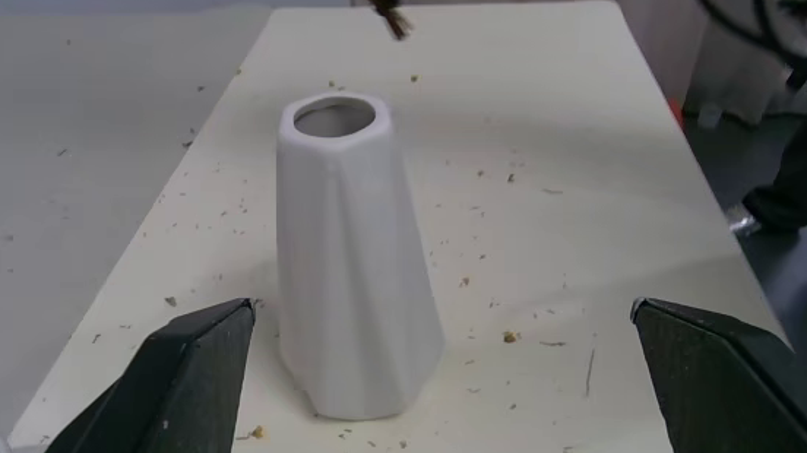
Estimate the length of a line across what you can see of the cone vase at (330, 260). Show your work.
True span ≈ 5.9 cm
Edge pixels: (279, 272), (420, 240)
Apparent span = √((420 - 279)² + (272 - 240)²) = 145 px
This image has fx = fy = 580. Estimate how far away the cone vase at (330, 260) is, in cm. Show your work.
Depth = focal length · true span / apparent span = 580 · 5.9 / 145 = 23.6 cm
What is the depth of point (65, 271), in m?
0.369
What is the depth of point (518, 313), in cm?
31.6
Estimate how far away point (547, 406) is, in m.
0.273
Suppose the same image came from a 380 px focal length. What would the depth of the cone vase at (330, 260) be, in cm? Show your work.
Depth = focal length · true span / apparent span = 380 · 5.9 / 145 = 15.5 cm
